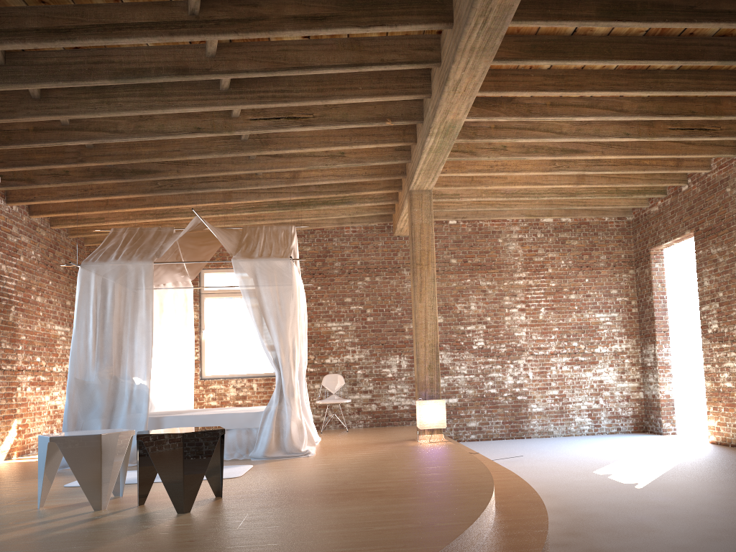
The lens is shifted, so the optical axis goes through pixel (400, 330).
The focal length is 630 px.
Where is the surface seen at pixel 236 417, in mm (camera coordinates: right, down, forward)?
(-1721, 912, 6691)

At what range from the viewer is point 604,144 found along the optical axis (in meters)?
7.84

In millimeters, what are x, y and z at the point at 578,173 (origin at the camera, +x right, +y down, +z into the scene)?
(2370, -2094, 8443)

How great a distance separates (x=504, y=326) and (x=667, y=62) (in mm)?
5611

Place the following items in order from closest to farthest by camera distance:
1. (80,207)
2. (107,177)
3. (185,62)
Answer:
(185,62) < (107,177) < (80,207)

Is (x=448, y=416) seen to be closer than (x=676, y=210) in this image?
No

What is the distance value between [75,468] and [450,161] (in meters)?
5.88

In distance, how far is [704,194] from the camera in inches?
345

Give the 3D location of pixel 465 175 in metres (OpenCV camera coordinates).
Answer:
(0.85, -2.04, 8.30)

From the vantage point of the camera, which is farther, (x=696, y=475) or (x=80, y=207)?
(x=80, y=207)

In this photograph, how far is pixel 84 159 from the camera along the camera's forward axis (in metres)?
6.69

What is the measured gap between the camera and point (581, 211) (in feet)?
35.5

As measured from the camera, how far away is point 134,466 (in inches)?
250

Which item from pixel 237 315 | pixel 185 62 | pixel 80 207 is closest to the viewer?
pixel 185 62

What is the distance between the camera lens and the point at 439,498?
13.1ft

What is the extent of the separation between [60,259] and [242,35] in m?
6.04

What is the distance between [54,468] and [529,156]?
6.03 metres

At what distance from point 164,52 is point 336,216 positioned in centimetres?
487

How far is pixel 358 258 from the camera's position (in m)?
10.5

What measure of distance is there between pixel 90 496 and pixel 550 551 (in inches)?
115

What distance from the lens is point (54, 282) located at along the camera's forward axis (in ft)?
29.5

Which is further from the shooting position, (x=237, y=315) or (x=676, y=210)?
(x=237, y=315)

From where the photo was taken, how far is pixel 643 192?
9704mm
